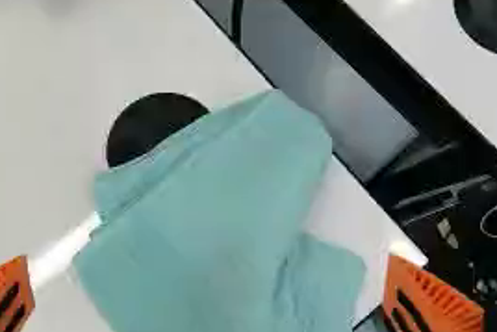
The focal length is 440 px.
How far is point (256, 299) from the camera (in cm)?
27.1
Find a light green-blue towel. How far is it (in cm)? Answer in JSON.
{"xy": [230, 264], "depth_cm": 28.7}
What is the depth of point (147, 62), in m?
0.355
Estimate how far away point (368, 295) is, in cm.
31.3
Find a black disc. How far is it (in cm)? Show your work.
Pixel: (154, 128)
Edge pixels: (106, 149), (187, 96)
Span in the image = √((187 − 106)² + (149 − 96)²) = 97 px
Actual span ≈ 7.4 cm
Depth = focal length × actual span ÷ span in the image = 440 × 7.4 ÷ 97 = 33.6 cm
